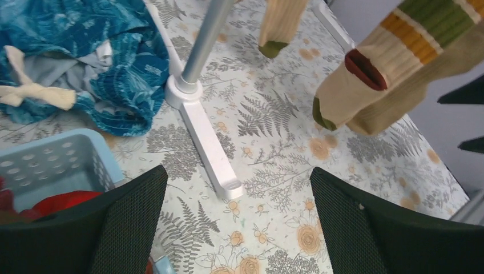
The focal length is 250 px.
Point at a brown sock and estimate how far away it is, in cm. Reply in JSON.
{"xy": [276, 28], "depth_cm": 41.3}
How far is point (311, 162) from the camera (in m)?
0.443
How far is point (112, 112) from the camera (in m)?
0.337
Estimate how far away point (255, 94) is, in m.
0.470
